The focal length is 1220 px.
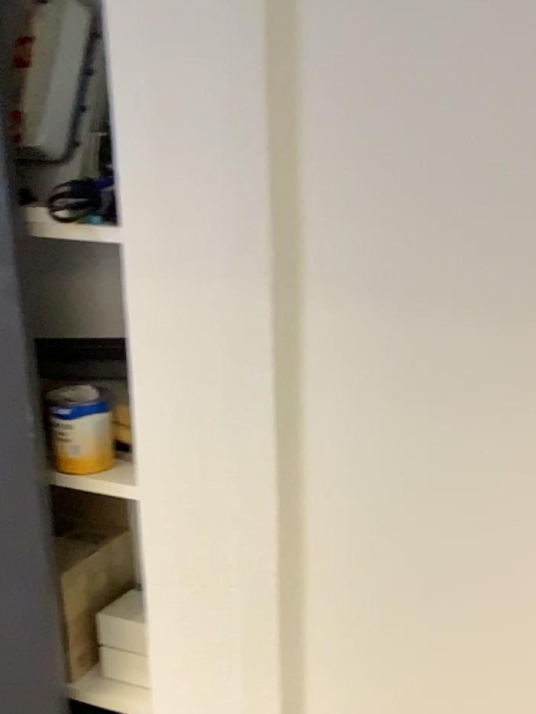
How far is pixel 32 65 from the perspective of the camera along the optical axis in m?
1.86

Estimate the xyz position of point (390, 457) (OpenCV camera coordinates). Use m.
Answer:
(0.15, 0.13, 1.54)

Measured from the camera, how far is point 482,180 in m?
1.40

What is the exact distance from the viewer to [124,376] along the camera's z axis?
1.93 m

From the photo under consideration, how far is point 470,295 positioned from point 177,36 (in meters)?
0.47

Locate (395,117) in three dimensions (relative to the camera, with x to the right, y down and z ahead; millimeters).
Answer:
(146, -271, 1430)

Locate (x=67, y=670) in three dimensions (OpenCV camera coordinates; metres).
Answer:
(-0.34, 0.54, 2.05)

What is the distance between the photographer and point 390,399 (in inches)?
59.8

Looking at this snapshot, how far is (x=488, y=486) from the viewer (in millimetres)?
1484

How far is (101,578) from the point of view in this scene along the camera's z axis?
206 cm

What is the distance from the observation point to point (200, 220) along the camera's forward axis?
157 cm

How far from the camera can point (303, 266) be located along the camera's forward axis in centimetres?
153

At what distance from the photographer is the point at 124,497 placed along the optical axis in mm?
2076
